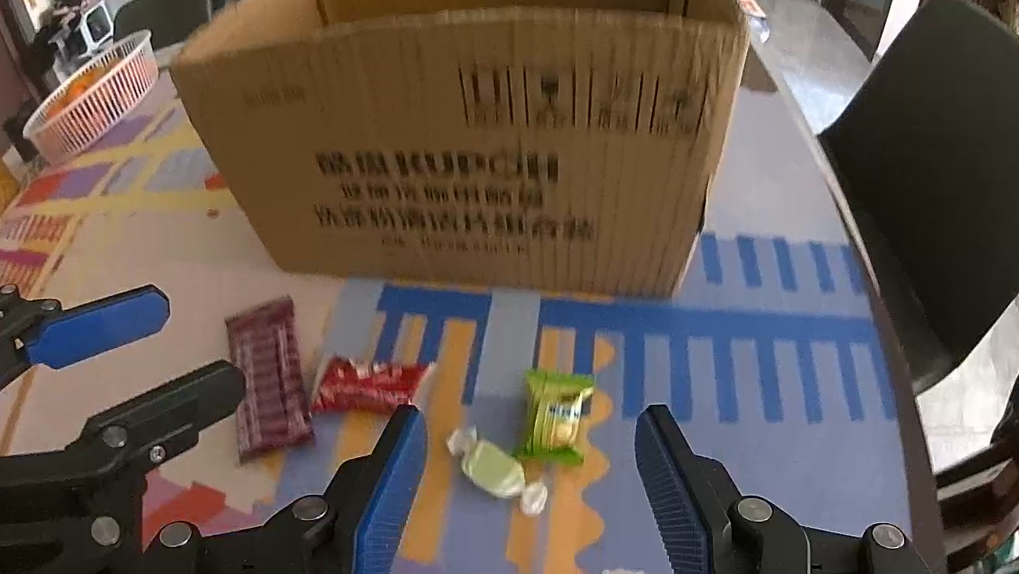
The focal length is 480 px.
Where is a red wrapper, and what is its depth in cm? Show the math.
Pixel: (366, 384)
Edges: (369, 413), (371, 364)
Size in the image = √((371 − 369)² + (413 − 364)²) = 49 px
Actual size ≈ 2.2 cm
Depth = focal length × actual size / size in the image = 480 × 2.2 / 49 = 21.6 cm
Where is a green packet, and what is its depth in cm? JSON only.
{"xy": [556, 412], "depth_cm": 19.9}
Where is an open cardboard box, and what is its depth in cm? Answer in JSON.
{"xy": [460, 122], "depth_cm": 16.6}
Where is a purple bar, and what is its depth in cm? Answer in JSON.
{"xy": [269, 382], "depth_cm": 21.8}
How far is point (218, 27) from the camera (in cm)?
17.5
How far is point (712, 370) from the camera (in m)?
0.222
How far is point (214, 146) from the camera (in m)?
0.184
